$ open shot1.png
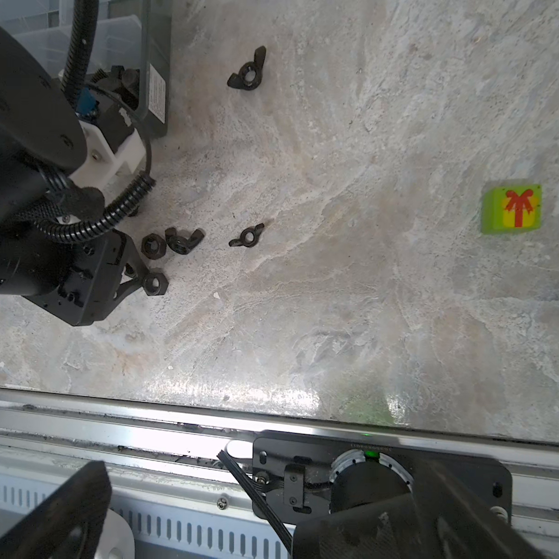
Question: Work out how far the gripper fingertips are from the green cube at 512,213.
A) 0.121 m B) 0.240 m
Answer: B

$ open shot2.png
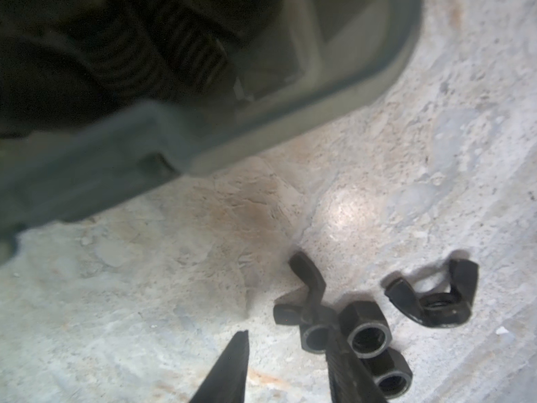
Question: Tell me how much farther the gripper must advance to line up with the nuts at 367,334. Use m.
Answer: 0.008 m.

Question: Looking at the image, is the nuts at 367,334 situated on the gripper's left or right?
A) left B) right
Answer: B

